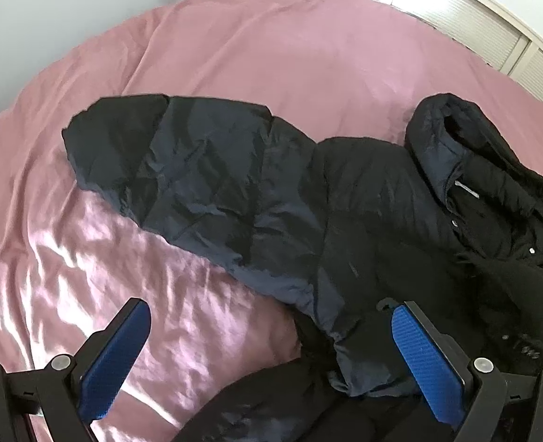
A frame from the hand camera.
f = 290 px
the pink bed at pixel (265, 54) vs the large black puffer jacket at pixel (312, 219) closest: The large black puffer jacket.
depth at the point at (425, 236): 12.6 inches.
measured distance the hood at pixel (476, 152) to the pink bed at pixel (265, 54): 16.7 inches.
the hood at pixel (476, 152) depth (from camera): 15.6 inches.
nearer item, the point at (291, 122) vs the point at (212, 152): The point at (212, 152).
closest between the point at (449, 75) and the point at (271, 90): The point at (271, 90).
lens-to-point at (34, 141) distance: 12.0 inches.
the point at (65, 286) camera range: 9.7 inches.
